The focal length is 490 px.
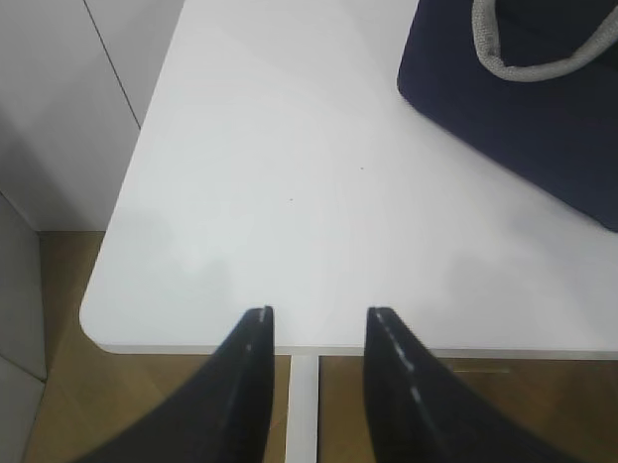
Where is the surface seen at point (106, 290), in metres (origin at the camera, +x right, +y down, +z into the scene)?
(-0.137, 0.040, 0.335)

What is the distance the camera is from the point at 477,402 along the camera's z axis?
8.4 centimetres

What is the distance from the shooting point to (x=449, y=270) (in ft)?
1.100

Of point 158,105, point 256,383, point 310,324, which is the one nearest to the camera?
point 256,383

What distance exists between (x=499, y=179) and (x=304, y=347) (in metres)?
0.201

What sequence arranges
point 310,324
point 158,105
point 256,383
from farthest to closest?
point 158,105
point 310,324
point 256,383

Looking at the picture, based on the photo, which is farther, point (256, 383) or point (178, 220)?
point (178, 220)

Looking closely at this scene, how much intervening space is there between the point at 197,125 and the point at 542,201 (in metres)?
0.287

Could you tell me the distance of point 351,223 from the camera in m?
0.361

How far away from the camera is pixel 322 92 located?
1.467 feet

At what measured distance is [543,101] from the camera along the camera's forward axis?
1.037ft

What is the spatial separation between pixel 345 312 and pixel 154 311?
12.6 centimetres

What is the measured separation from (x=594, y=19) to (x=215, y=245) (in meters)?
0.273

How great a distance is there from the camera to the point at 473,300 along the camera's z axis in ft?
1.056

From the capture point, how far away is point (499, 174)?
15.03 inches

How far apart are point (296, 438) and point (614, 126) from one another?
0.860 metres

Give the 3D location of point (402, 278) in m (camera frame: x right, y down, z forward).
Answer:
(0.063, 0.032, 0.333)

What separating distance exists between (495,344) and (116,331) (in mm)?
239

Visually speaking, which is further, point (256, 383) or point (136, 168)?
point (136, 168)

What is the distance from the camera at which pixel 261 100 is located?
443 mm

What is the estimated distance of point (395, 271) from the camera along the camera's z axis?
0.336 meters

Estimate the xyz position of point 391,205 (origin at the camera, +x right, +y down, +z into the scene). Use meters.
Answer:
(0.062, -0.020, 0.369)

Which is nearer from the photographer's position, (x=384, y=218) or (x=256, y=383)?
(x=256, y=383)
